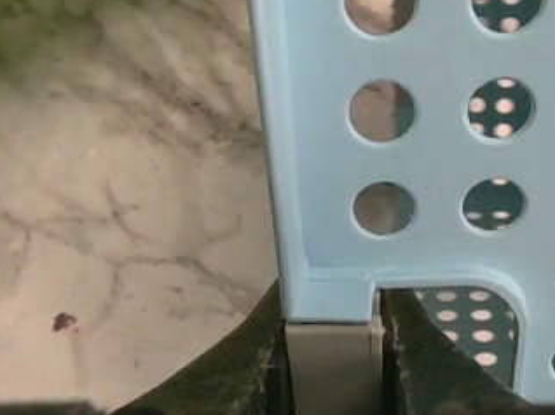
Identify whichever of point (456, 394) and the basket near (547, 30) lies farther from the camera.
the basket near (547, 30)
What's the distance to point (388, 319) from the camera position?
approximately 10.8 centimetres
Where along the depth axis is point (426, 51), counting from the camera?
approximately 10.1 centimetres
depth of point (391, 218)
approximately 11.8 centimetres
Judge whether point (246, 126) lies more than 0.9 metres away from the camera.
no
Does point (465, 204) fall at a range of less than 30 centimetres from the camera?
yes
